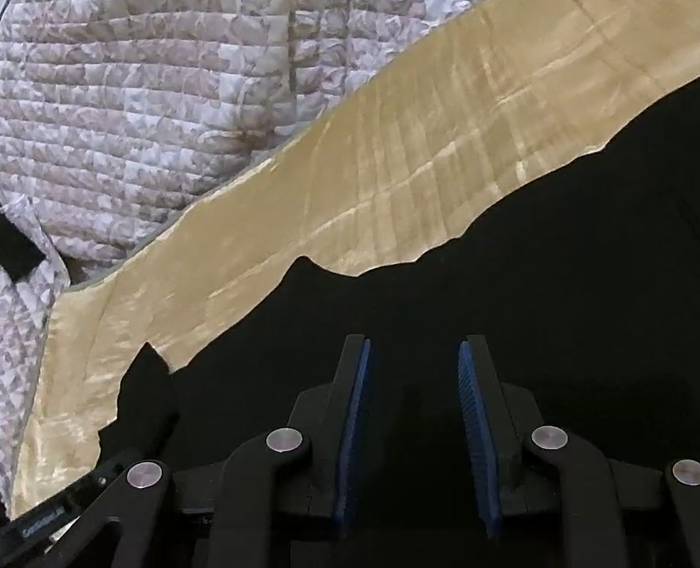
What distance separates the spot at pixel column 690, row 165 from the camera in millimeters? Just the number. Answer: 120
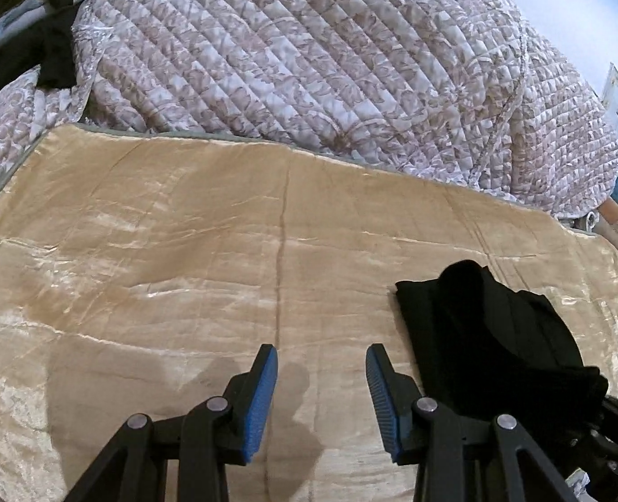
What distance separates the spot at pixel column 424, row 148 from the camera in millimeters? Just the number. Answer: 464
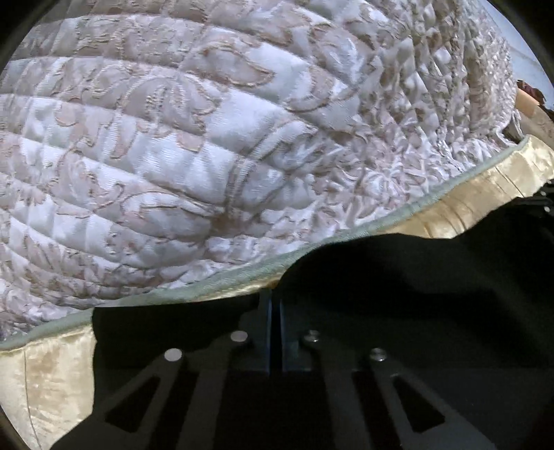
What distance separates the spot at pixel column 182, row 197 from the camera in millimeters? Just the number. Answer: 121
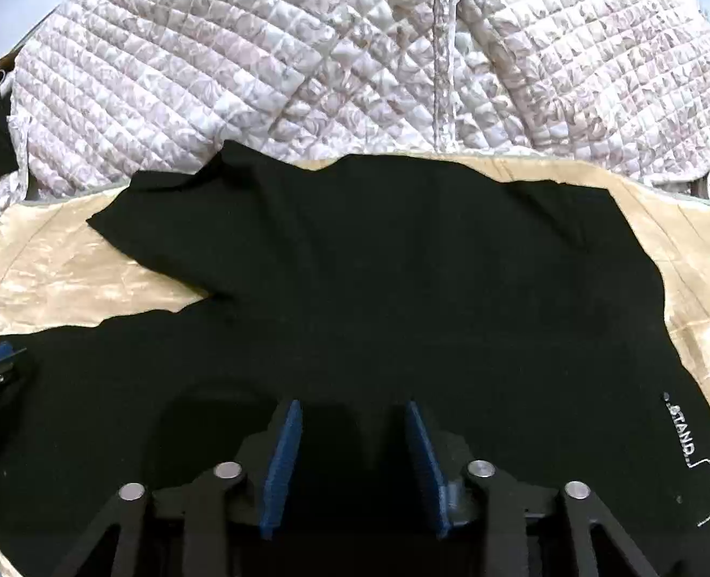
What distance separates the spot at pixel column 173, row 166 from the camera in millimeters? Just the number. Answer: 408
